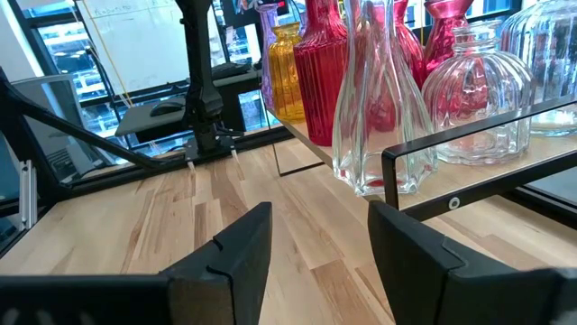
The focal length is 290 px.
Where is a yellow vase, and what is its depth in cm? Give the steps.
Position in the image: (289, 111)
Endpoints: (283, 25), (288, 121)
Size in the image = sqrt((288 - 283)^2 + (121 - 25)^2) = 96 px
Real size: about 11.2 cm
Distance = focal length * real size / size in the image = 290 * 11.2 / 96 = 33.8 cm
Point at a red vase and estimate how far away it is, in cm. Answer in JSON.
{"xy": [321, 48], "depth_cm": 23.4}
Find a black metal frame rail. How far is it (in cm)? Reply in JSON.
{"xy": [501, 184], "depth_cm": 16.8}
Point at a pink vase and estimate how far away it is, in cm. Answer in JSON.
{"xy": [447, 18], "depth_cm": 25.5}
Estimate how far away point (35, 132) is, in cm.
63.9
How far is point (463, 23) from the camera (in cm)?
25.0
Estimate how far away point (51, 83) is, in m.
1.599
